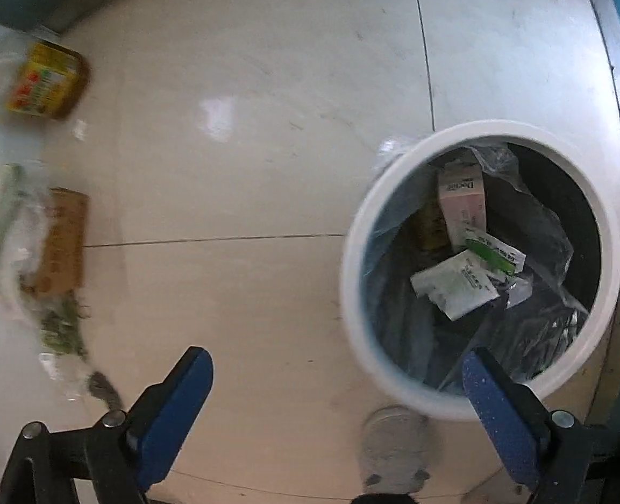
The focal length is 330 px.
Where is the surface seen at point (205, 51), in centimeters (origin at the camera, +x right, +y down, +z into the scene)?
(-10.2, -18.9, 25.6)

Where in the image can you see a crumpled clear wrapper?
(10, 235)

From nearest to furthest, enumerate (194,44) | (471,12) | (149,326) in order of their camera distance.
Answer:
(471,12)
(194,44)
(149,326)

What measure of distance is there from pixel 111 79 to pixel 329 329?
35.6cm

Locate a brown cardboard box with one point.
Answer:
[61,241]

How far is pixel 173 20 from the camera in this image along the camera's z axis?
257 mm

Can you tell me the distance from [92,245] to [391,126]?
13.18 inches

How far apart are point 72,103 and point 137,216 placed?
7.83 inches

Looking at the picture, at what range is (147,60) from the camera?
10.59 inches

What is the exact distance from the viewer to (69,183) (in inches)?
12.33

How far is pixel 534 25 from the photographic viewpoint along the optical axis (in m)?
0.191

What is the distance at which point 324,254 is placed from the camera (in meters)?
0.268

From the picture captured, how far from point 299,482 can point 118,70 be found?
51.2 cm

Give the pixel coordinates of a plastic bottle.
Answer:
(37,79)

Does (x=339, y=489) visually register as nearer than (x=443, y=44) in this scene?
No

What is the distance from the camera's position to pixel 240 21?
9.67 inches

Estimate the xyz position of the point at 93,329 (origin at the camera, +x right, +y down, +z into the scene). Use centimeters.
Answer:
(-27.2, 9.4, 33.5)

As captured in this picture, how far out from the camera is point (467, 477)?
269 millimetres

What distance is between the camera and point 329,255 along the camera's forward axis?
0.878 feet

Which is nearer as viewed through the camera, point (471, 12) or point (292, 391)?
point (471, 12)
